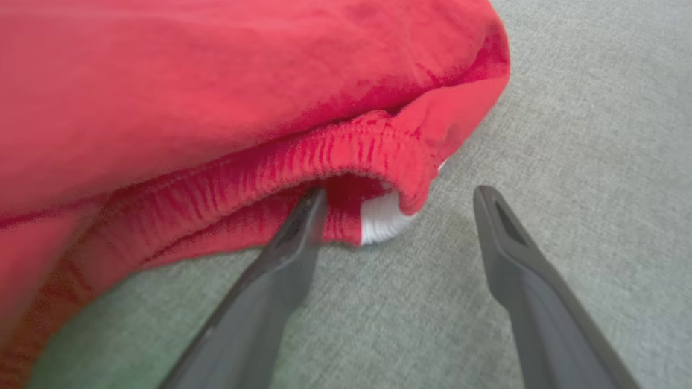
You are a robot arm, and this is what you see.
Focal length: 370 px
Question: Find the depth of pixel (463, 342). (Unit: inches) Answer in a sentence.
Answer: The estimated depth of pixel (463, 342) from the camera is 3.5 in.

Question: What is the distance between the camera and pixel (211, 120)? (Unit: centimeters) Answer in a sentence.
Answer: The distance from the camera to pixel (211, 120) is 8.7 cm.

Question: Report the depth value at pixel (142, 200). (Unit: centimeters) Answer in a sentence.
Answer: Pixel (142, 200) sits 9.8 cm from the camera.

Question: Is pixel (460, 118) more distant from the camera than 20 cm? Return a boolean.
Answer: false

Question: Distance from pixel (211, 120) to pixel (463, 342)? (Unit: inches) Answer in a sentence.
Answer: Pixel (463, 342) and pixel (211, 120) are 3.2 in apart.

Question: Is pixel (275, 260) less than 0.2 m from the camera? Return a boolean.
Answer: true

